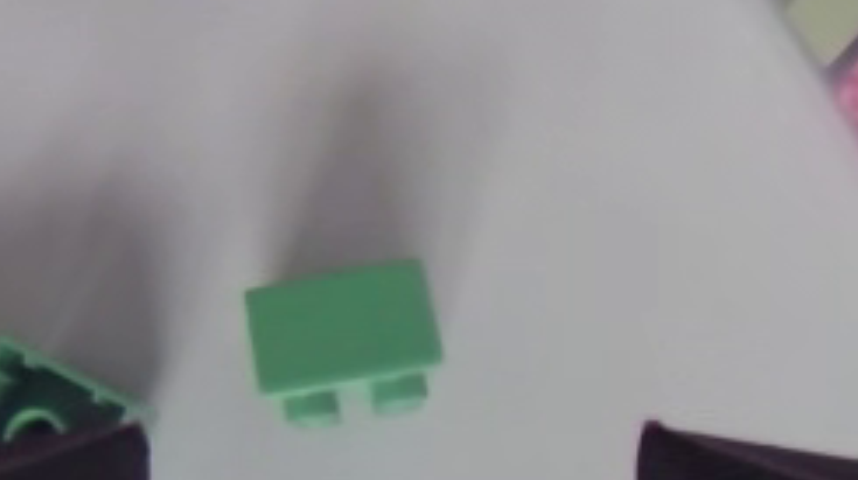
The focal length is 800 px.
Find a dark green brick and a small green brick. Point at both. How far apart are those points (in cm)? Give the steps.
Dark green brick: at (40, 394), depth ≈ 13.9 cm
Small green brick: at (348, 334), depth ≈ 13.3 cm
Offset across the image ≈ 6.1 cm
Depth offset = 13.9 - 13.3 = 0.6 cm
Straight-line distance = √(offset across the image² + depth offset²) = √(6.1² + 0.6²) = 6.1 cm
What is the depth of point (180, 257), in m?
0.17
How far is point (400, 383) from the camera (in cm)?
13.3
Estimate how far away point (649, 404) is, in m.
0.16
